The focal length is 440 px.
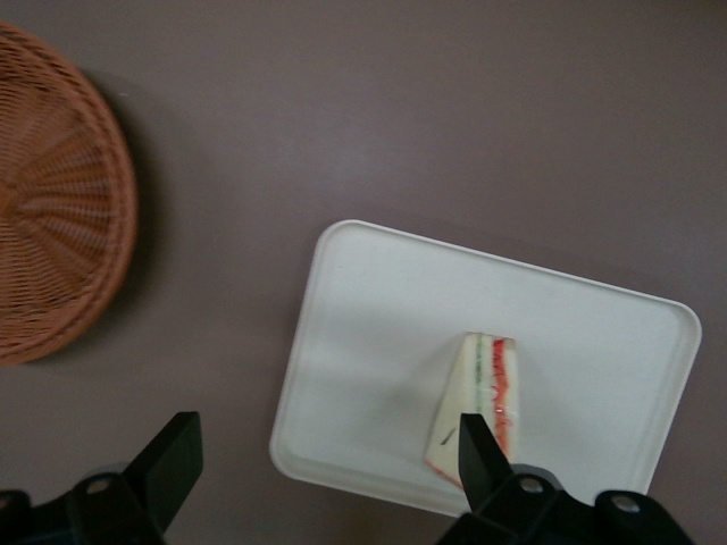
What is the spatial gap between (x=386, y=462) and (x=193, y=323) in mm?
238

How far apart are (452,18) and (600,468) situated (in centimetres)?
45.9

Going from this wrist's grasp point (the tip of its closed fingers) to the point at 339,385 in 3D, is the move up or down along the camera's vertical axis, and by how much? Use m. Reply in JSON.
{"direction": "down", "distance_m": 0.054}

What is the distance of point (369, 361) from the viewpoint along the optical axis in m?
0.434

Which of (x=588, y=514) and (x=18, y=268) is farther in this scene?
(x=18, y=268)

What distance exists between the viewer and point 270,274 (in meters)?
0.426

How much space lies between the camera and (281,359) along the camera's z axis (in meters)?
0.436

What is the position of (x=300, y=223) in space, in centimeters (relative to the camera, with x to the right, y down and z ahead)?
(-6.3, -5.3, 42.0)

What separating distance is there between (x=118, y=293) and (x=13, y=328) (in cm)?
9.3

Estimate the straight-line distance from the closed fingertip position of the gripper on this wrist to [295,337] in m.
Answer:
0.274

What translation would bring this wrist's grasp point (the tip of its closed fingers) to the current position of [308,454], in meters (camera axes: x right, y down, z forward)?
(-0.047, 0.126, 0.281)

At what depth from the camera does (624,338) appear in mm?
427

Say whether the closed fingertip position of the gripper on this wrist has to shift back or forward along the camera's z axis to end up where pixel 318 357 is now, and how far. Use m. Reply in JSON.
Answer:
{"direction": "forward", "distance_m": 0.270}

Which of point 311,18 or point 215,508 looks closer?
point 311,18

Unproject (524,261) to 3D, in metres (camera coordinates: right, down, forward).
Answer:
(0.151, -0.016, 0.421)

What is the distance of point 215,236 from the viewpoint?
42.2cm

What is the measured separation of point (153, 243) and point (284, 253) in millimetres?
126

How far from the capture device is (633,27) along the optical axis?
0.396 meters

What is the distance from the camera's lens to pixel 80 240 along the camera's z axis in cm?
41.0

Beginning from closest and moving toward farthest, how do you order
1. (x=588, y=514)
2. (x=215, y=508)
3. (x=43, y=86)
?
(x=588, y=514)
(x=43, y=86)
(x=215, y=508)

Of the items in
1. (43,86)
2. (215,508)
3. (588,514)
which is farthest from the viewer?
(215,508)

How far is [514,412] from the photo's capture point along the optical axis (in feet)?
1.260

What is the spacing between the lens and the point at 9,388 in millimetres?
442

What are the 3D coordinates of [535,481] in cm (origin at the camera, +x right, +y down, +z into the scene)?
(4.0, 4.8, 10.3)

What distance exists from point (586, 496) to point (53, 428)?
0.548 meters

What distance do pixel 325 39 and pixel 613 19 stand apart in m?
0.261

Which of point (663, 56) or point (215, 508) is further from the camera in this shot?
point (215, 508)
